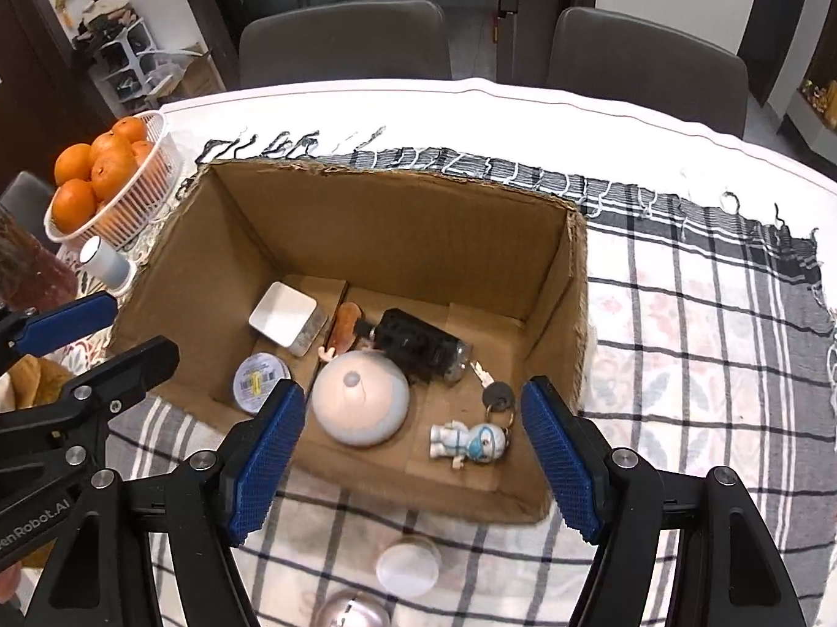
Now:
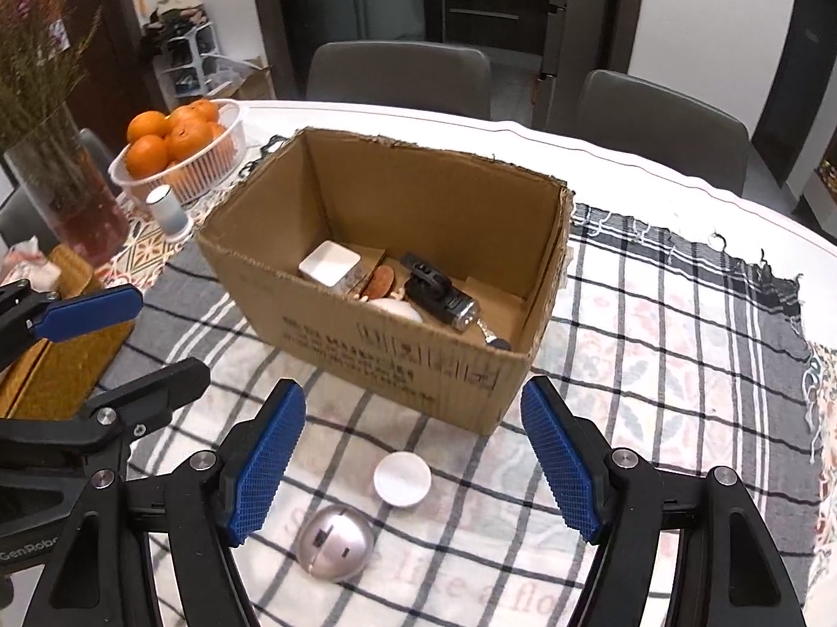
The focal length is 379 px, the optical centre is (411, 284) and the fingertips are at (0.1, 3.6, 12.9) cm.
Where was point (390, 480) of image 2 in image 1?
[395, 575]
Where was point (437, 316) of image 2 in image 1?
[421, 371]
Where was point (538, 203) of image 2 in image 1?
[535, 228]
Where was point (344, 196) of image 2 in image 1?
[284, 230]
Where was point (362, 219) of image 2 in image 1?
[312, 252]
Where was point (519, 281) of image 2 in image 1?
[515, 302]
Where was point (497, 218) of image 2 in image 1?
[481, 245]
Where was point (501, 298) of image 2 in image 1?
[496, 325]
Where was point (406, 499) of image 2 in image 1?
[415, 591]
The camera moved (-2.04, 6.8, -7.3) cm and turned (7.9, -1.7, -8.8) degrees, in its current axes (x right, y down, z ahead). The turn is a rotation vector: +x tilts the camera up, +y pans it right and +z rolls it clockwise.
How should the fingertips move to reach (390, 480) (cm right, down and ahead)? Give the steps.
Same point in image 1: (395, 575)
Lens distortion: too large to triangulate
Depth by eye ≈ 23.3 cm
Right of the camera ≈ -1.4 cm
Down from the camera ≈ 13.3 cm
From the fingertips = (right, down, depth) - fingertips = (-1.4, 13.3, 23.3) - (0.1, 3.6, 12.9) = (-1.5, 9.7, 10.4) cm
Between the fingers? no
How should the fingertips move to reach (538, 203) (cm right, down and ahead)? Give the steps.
Same point in image 1: (535, 228)
Lens distortion: small
Without the rotation = (535, 228) rotated by (-7.9, 1.7, 8.8) degrees = (550, 301)
Parallax in y = 301 - 203 = 98 px
Pixels from centre = 301 - 284 = 17 px
Depth = (focal length · move down - pixels from centre · move ahead) / parallax = (379 · 6.8 - 17 · (-7.3)) / 98 = (2577.2 - (-124.1)) / 98 = 2701.3 / 98 = 27.6 cm
Right of the camera ≈ 9.7 cm
Down from the camera ≈ -6.3 cm
From the fingertips = (right, down, depth) - fingertips = (9.7, -6.3, 27.6) - (0.1, 3.6, 12.9) = (9.6, -9.9, 14.7) cm
Between the fingers? no
